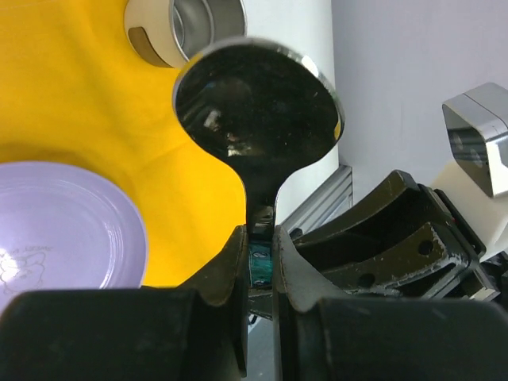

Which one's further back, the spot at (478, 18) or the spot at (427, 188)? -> spot at (478, 18)
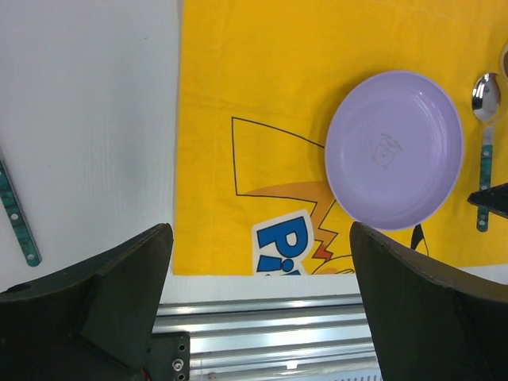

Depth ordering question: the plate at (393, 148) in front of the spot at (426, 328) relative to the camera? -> no
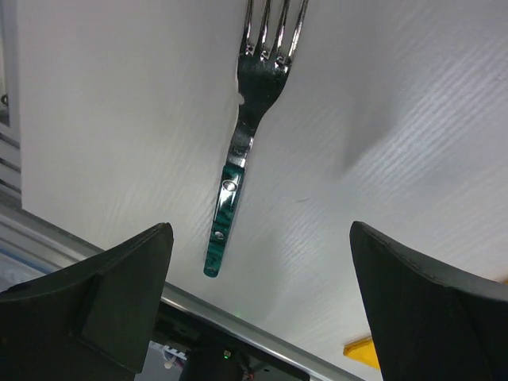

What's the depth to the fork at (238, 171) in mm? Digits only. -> 176
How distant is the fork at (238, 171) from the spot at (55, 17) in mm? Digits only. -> 119
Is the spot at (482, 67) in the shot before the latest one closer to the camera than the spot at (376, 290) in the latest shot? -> no
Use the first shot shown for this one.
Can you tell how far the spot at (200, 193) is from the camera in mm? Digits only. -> 391
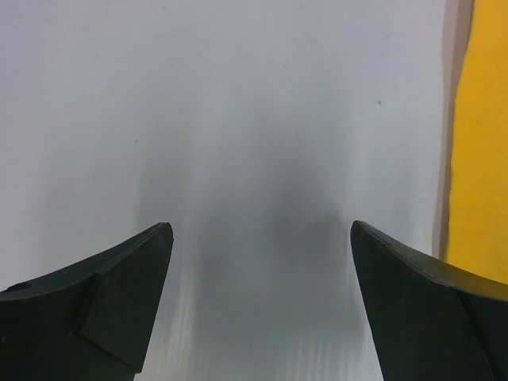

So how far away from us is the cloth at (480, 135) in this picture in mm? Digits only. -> 160
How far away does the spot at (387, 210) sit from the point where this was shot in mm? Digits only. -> 158
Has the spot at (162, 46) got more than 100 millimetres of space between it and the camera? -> yes
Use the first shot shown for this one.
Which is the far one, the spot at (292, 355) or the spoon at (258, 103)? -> spoon at (258, 103)
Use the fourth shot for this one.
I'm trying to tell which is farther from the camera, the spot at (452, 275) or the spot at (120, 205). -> spot at (120, 205)
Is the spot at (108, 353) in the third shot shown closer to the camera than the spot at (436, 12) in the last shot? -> yes
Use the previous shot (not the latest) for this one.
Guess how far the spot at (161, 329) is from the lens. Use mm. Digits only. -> 330
